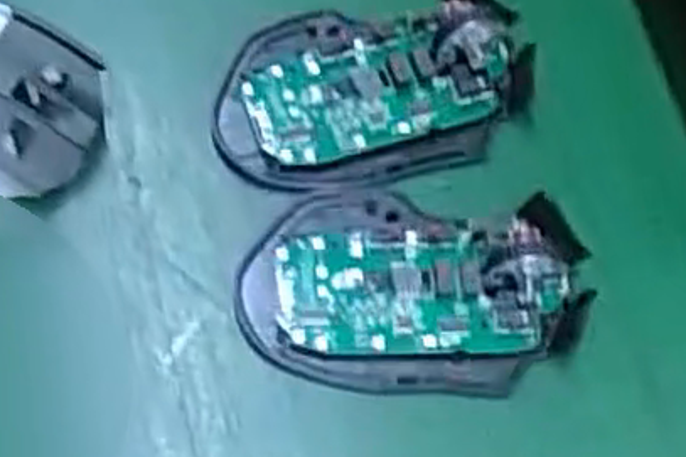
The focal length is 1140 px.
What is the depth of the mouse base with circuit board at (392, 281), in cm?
38.5
